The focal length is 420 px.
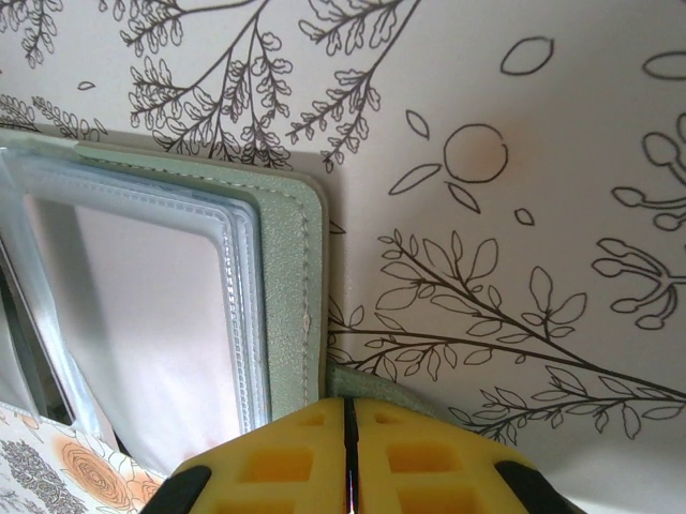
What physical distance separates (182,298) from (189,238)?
0.016 meters

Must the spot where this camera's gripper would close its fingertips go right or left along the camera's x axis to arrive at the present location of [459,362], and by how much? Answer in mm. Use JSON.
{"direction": "right", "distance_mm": 20}

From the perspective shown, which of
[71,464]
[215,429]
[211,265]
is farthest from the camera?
[71,464]

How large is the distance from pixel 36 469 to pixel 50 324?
0.428 ft

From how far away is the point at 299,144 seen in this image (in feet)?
0.233

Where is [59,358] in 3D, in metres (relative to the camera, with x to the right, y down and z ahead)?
(-0.090, 0.032, 0.130)

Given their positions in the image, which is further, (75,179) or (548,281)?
(75,179)

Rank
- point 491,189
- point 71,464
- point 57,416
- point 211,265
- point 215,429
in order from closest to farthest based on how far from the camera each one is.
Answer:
1. point 491,189
2. point 211,265
3. point 215,429
4. point 57,416
5. point 71,464

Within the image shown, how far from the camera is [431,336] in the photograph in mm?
77

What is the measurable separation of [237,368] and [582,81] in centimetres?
8.4

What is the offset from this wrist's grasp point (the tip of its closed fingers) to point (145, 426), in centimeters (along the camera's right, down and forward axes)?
(-6.1, 1.5, 3.0)

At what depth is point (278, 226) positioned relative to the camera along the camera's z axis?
0.077 m

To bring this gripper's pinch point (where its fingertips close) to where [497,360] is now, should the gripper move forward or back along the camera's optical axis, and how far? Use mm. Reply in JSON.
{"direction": "back", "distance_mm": 19}

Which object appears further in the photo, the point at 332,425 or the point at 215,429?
the point at 215,429

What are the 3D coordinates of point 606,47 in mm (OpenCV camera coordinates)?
(31, -25, 49)

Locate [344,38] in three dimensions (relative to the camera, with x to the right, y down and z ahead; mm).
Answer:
(0, -32, 61)

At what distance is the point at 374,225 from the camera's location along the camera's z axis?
7.2cm

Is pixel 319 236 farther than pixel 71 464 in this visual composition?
No

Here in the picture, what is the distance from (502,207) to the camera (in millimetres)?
62

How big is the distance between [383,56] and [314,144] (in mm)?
18

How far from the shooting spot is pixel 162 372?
0.351 ft

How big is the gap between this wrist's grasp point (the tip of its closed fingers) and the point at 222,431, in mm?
37

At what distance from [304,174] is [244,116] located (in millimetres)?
15

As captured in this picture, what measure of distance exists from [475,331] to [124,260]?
7.8cm

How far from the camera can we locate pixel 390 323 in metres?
0.080

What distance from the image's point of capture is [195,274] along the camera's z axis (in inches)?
3.48

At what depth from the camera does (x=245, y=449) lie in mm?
69
